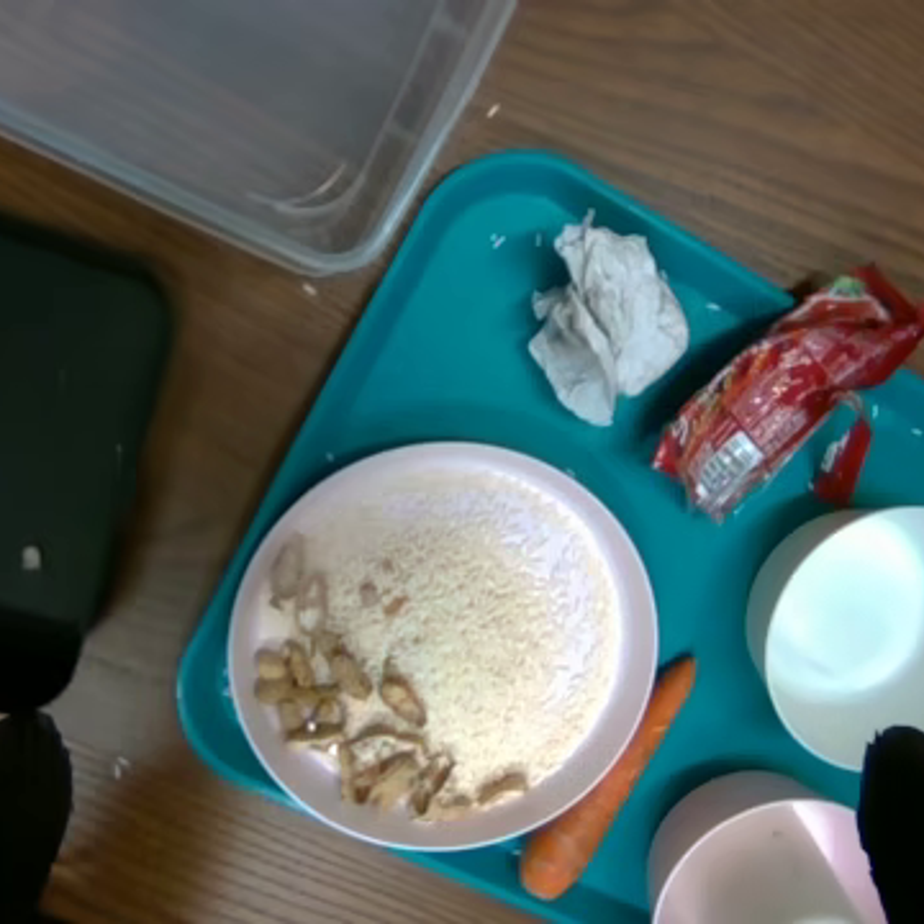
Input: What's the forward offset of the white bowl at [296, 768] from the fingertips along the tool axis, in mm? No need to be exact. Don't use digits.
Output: One hundred ninety-eight millimetres
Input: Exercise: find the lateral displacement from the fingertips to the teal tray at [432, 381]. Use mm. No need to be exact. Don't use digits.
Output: Left by fifteen millimetres
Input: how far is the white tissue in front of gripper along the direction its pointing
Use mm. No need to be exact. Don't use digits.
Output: Two hundred forty-six millimetres
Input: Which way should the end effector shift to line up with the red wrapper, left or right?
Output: Right
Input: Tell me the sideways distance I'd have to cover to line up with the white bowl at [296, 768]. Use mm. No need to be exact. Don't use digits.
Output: Left by seventy-five millimetres
